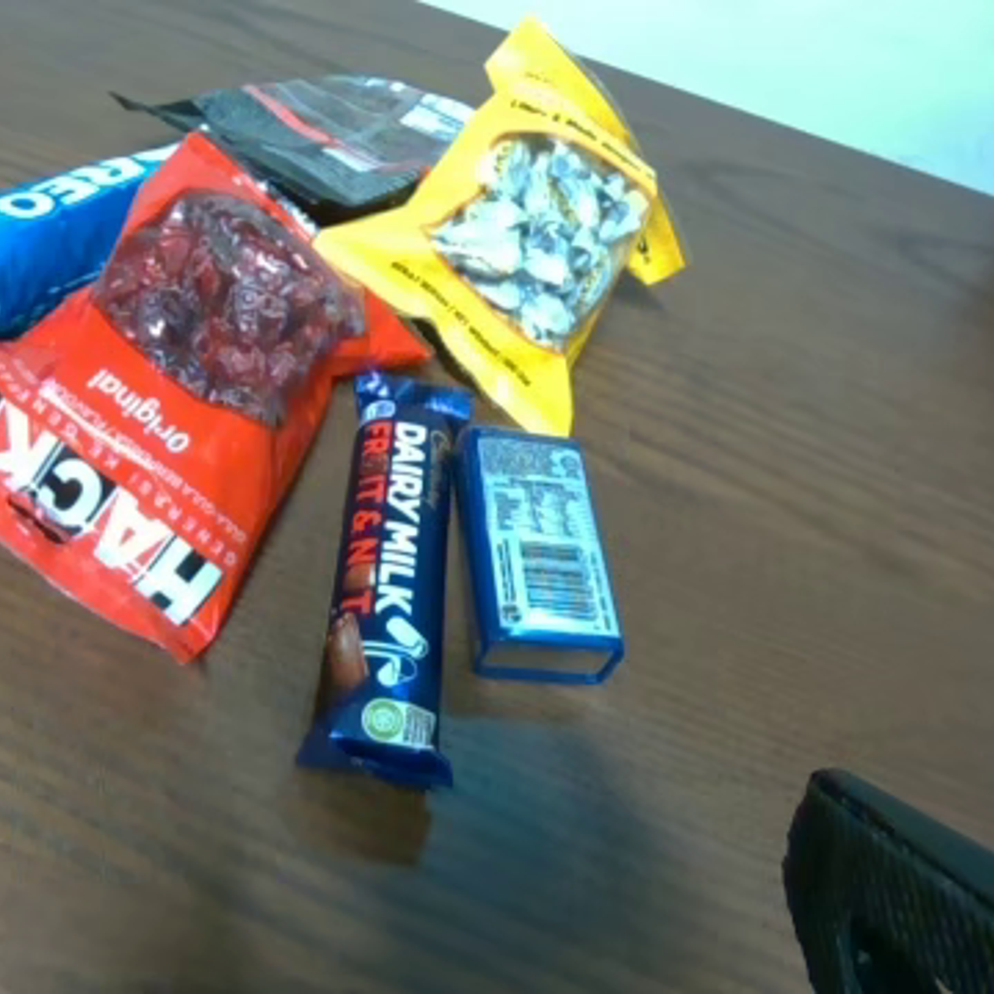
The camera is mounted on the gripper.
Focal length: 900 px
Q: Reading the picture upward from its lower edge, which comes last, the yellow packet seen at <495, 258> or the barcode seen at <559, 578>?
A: the yellow packet
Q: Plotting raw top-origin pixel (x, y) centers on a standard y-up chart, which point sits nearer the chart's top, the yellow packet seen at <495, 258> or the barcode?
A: the barcode
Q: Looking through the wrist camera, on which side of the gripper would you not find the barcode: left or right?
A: left
